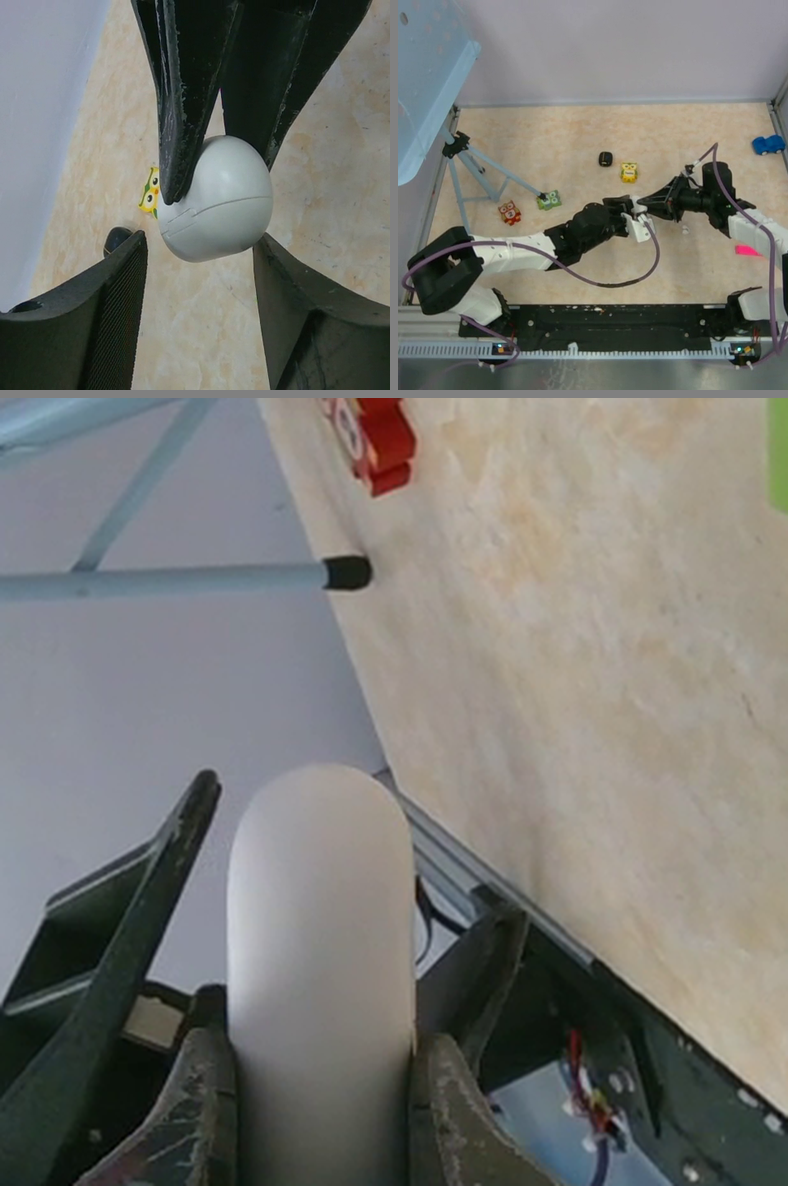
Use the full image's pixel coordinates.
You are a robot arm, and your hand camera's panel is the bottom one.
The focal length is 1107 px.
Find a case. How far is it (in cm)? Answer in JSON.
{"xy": [319, 940], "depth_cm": 13.4}
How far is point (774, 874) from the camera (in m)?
0.33
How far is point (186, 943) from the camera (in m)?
0.87
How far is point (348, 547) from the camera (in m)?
0.64
